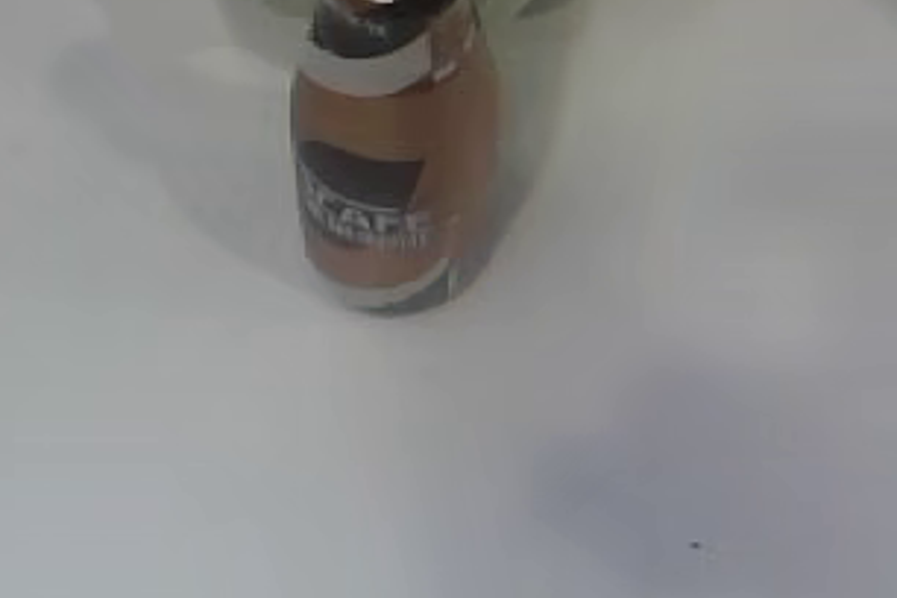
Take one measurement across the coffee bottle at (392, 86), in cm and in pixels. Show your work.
Real span ≈ 5.2 cm
Opposite edges: (294, 86), (496, 86)
Span in pixels = 496 - 294 = 202 px
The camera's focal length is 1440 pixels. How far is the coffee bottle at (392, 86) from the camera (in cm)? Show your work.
Distance = focal length × real span / span in pixels = 1440 × 5.2 / 202 = 37.1 cm
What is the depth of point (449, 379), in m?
0.441
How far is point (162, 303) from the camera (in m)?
0.452
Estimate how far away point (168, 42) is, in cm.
48.1
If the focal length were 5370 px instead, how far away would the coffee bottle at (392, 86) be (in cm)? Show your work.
Distance = focal length × real span / span in pixels = 5370 × 5.2 / 202 = 138.2 cm
